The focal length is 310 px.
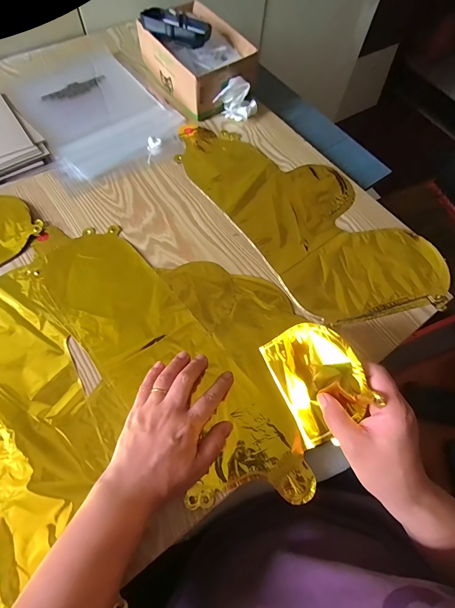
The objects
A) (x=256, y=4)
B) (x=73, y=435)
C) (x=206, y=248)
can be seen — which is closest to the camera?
(x=73, y=435)

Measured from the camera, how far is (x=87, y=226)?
1.433ft

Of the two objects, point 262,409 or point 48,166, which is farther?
point 48,166

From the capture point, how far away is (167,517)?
0.291m

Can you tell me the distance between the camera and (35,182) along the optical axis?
46.7 cm

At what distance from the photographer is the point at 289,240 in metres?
0.440

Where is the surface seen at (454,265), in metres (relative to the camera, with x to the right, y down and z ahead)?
(0.642, -0.107, 0.877)

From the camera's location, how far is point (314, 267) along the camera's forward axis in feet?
1.388

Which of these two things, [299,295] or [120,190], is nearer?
[299,295]

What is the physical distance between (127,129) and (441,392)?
83.0 centimetres

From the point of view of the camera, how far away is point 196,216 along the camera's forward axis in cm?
45.5

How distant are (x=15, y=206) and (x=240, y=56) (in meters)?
0.440

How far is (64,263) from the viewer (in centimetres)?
40.8

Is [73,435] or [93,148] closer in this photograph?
[73,435]

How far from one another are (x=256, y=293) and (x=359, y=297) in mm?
135

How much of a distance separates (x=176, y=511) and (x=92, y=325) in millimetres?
223

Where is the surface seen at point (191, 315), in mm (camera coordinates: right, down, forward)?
(-44, 15, 382)

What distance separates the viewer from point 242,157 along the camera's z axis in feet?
1.661

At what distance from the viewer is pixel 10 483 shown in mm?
293

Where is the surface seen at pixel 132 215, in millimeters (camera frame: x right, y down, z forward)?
(-136, -126, 450)

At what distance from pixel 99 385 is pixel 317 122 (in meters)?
0.580

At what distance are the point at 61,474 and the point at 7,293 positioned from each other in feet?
0.754

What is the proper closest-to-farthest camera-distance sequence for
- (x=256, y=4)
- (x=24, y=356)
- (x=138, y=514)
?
(x=138, y=514)
(x=24, y=356)
(x=256, y=4)
